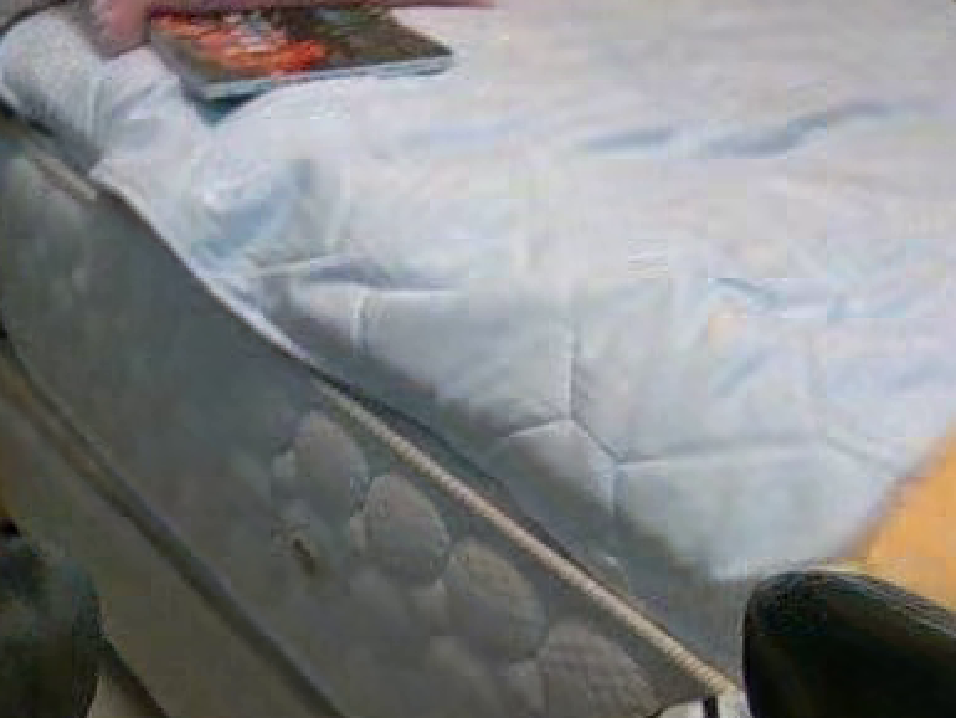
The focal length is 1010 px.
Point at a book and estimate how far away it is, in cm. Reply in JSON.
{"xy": [299, 45], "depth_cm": 76.8}
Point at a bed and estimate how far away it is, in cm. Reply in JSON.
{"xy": [599, 341], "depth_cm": 49.3}
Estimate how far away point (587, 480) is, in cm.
45.9
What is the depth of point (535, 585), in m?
0.485
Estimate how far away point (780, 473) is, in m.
0.420
